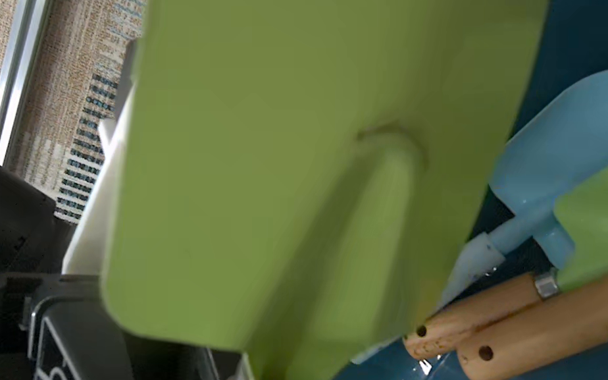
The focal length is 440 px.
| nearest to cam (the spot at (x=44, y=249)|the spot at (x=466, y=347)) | the spot at (x=44, y=249) |
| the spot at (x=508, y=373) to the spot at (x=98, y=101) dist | 55 centimeters |
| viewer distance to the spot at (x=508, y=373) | 22 centimeters |
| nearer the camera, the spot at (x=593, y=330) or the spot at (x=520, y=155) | the spot at (x=593, y=330) |
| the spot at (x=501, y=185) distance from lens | 25 centimeters |
